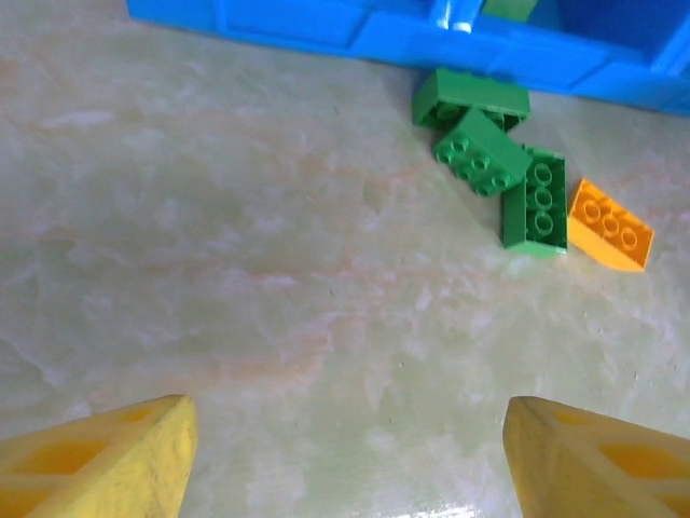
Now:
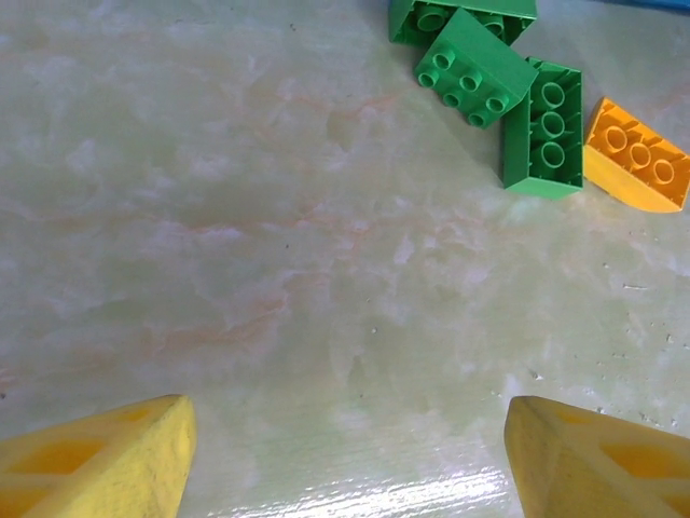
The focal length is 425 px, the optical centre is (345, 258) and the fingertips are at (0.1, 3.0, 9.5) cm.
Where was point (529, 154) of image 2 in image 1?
[526, 222]
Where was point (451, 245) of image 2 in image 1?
[461, 294]
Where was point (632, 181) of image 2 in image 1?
[605, 246]
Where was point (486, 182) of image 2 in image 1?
[490, 243]
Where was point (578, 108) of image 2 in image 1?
[562, 185]
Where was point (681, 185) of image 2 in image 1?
[643, 250]
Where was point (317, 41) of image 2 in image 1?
[355, 123]
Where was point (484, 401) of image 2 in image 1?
[490, 428]
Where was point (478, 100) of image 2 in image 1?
[484, 177]
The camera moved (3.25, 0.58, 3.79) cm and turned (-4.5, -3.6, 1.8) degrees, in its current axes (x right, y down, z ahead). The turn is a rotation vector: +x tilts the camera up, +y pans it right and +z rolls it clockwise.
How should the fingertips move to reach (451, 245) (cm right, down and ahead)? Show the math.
Same point in image 1: (461, 294)
Lens distortion: small
With the camera's turn undone = (461, 294) rotated by (4.5, 3.6, -1.8) degrees = (490, 257)
Parallax in x = 490 - 451 = 39 px
Pixels from centre = 490 - 345 = 145 px
Depth = (focal length × move right - pixels from centre × move ahead) / parallax = (425 × 3.25 - 145 × 3.79) / 39 = (1381.25 - 549.55) / 39 = 831.7 / 39 = 21.3 cm
Right of the camera = (x - centre x) × depth / focal length = (451 - 345) × 21.3 / 425 = 5.3 cm
Down from the camera = (y - centre y) × depth / focal length = (245 - 258) × 21.3 / 425 = -0.7 cm
Offset = (right, down, depth) - fingertips = (5.3, -0.7, 21.3) - (0.1, 3.0, 9.5) = (5.2, -3.7, 11.8) cm
Is that point where the fingertips would close? no
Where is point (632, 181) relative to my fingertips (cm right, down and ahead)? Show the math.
Same point in image 1: (605, 246)
Lens distortion: small
With the camera's turn undone = (605, 246) rotated by (4.5, 3.6, -1.8) degrees = (644, 202)
Parallax in y = 202 - 181 = 21 px
Pixels from centre = 202 - 258 = -56 px
Depth = (focal length × move down - pixels from centre × move ahead) / parallax = (425 × 0.58 - (-56) × 3.79) / 21 = (246.5 - (-212.24)) / 21 = 458.74 / 21 = 21.8 cm
Right of the camera ≈ 14.9 cm
Down from the camera ≈ -4.0 cm
Offset = (right, down, depth) - fingertips = (14.9, -4.0, 21.8) - (0.1, 3.0, 9.5) = (14.8, -7.0, 12.3) cm
Is that point where the fingertips would close? no
